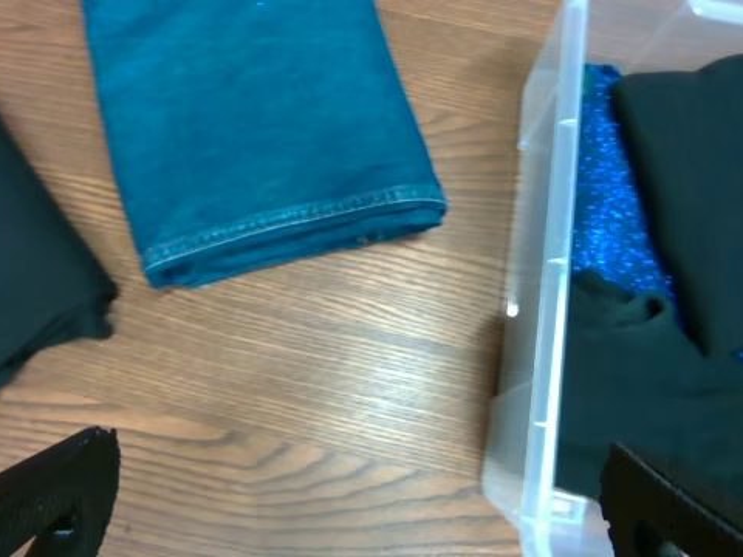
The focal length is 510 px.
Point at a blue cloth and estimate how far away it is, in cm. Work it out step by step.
Pixel: (274, 172)
Edge pixels: (111, 150), (400, 81)
Span in the image = sqrt((400 - 111)^2 + (150 - 81)^2) = 297 px
True span: about 21.1 cm
Depth = focal length * true span / span in the image = 510 * 21.1 / 297 = 36.2 cm
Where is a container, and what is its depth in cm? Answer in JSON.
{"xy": [643, 36], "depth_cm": 36.5}
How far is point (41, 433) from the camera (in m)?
0.343
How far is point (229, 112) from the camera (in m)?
0.348
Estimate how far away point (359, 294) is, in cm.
37.9
